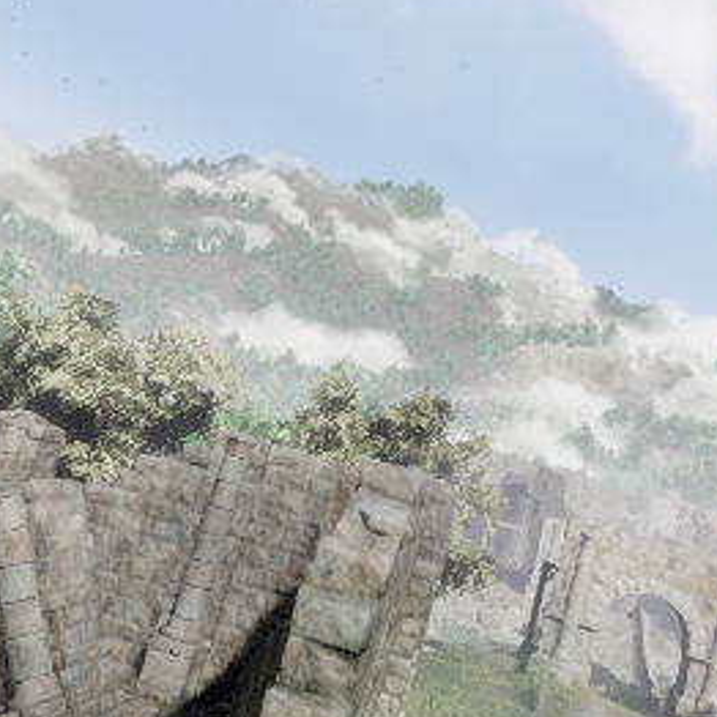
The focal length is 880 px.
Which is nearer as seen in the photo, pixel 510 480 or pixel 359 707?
pixel 359 707

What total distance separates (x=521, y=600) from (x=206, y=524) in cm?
4688

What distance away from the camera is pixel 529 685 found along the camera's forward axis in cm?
3026

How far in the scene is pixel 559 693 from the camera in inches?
1131

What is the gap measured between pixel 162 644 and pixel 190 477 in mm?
3808

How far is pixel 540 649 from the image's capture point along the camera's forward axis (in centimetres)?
3335

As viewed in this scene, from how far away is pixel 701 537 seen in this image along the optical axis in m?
61.5

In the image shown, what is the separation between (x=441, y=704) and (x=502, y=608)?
38667 millimetres

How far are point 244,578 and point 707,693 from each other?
2014cm

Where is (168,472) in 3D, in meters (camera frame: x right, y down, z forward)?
(-4.41, 2.79, 21.58)

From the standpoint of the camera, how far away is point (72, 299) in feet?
93.4

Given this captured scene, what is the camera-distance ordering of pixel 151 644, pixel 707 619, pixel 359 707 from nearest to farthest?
pixel 359 707, pixel 151 644, pixel 707 619

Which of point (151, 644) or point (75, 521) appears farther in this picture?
point (151, 644)

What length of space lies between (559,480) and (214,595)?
58671 millimetres

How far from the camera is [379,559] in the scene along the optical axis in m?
8.92

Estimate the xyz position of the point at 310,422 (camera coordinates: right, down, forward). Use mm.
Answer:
(-1338, 2109, 27802)

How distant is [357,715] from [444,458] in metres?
18.3

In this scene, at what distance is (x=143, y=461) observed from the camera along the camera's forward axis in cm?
2166

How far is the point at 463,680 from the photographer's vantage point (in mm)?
28168

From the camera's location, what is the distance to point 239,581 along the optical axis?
20.9m

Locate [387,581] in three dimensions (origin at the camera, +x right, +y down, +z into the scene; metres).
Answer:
(0.35, 2.36, 9.17)

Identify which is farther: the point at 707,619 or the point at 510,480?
the point at 510,480

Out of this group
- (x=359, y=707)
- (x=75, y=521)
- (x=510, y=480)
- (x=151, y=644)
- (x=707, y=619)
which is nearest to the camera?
(x=359, y=707)
